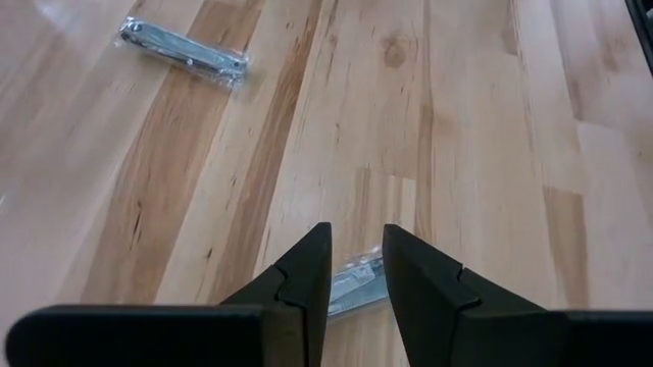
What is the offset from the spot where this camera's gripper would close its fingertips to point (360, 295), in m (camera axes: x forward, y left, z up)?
(0.067, -0.007, -0.039)

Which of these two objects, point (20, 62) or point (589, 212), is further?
point (589, 212)

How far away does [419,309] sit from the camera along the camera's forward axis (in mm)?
75

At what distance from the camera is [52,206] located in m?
0.172

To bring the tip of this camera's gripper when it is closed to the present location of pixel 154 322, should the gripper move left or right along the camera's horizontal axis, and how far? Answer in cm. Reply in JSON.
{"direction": "left", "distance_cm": 2.8}

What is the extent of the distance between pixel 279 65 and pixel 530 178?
0.645 feet

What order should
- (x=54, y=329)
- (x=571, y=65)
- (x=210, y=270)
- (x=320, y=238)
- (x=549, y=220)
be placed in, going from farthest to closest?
(x=571, y=65) → (x=549, y=220) → (x=210, y=270) → (x=320, y=238) → (x=54, y=329)

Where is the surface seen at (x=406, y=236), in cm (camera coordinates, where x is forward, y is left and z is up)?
(9.4, -2.2, -1.4)

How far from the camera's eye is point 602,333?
3.5 cm

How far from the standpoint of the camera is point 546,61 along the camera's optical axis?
29.1 centimetres

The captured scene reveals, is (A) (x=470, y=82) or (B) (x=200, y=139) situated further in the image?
(A) (x=470, y=82)

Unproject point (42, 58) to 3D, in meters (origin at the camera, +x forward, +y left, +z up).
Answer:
(0.207, 0.181, 0.081)

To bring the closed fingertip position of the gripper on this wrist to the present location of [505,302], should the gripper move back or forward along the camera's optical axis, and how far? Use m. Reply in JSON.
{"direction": "back", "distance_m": 0.050}

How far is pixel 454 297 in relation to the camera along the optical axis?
2.43 inches

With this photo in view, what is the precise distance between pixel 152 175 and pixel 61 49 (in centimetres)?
11.2

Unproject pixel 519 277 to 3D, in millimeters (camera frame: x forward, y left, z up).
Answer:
(201, -117, -56)

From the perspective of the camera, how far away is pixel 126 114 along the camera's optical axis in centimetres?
20.1

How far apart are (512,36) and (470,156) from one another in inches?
5.85

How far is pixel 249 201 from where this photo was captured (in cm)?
19.2

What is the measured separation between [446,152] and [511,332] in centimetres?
19.9

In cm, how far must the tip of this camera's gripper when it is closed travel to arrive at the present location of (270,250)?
8.5

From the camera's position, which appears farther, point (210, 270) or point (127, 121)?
point (127, 121)

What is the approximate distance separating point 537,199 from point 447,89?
4.07 inches

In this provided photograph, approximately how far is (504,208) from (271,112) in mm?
168

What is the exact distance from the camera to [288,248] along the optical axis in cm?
18.4

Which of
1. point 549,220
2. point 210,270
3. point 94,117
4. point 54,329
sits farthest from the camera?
point 549,220

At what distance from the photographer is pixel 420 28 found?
280 millimetres
